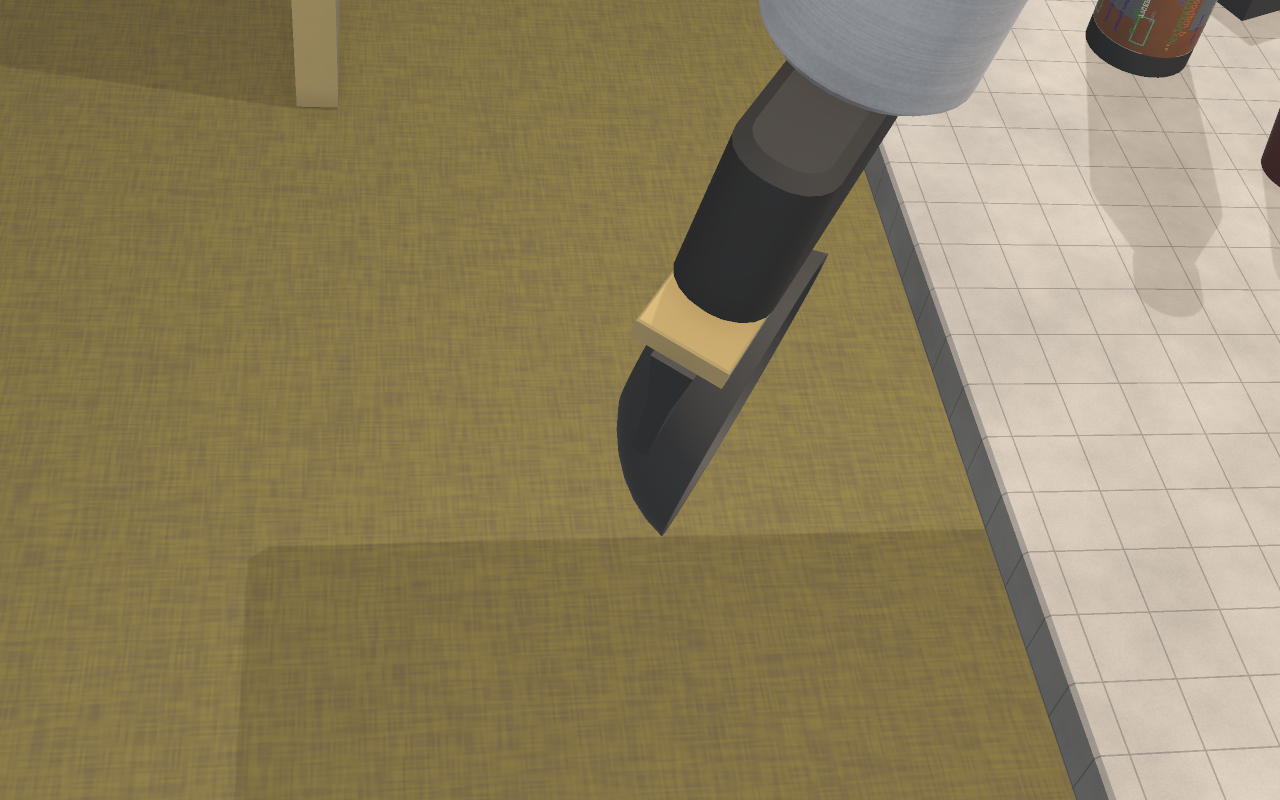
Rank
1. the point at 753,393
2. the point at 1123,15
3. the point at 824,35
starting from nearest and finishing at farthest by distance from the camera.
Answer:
the point at 824,35
the point at 1123,15
the point at 753,393

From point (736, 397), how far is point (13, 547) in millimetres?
1465

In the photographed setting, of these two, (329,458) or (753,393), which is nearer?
(329,458)

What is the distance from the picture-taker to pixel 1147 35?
90.9 cm

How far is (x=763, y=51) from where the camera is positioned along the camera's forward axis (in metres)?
2.448

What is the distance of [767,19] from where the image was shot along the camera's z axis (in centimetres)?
32.0

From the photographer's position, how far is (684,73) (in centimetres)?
238.0

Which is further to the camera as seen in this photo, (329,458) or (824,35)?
(329,458)

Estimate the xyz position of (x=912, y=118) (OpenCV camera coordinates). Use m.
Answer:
(0.158, -0.163, 0.870)

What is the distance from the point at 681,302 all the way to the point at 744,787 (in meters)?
1.309

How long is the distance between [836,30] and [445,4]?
2218 millimetres

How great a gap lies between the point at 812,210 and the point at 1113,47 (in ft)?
2.285

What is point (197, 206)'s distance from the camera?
6.680 ft

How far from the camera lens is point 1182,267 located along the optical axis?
81.2cm

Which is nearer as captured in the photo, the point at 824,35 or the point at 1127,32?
the point at 824,35

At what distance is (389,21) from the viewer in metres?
2.370

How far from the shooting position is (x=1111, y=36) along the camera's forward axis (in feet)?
3.030

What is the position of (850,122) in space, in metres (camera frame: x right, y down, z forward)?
(0.044, -0.058, 0.314)

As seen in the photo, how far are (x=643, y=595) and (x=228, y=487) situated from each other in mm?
496

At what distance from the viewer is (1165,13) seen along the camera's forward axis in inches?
35.27

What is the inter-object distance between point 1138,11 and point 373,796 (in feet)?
3.420

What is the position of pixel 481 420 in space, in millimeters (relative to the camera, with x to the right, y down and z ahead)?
(-196, 25, 1850)

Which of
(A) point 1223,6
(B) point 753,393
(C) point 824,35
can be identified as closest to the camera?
(C) point 824,35
